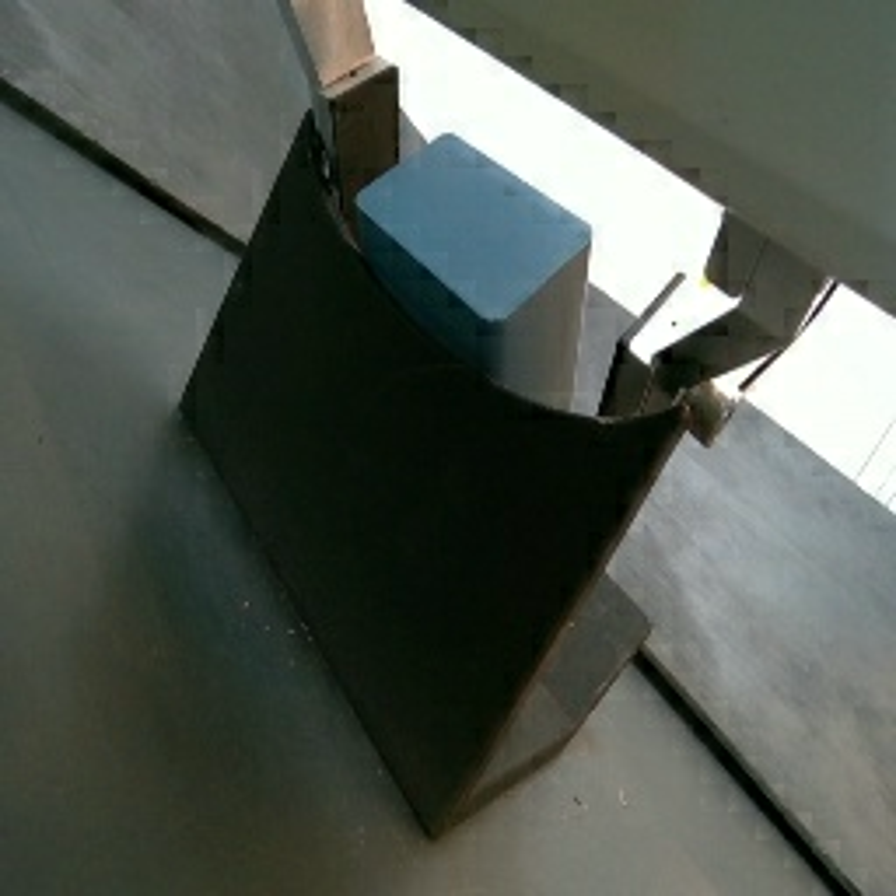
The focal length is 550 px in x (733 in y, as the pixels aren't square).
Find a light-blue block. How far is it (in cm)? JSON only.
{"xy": [474, 253], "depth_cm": 11.7}
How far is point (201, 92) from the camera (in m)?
0.359
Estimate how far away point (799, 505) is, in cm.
35.3
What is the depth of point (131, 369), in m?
0.158
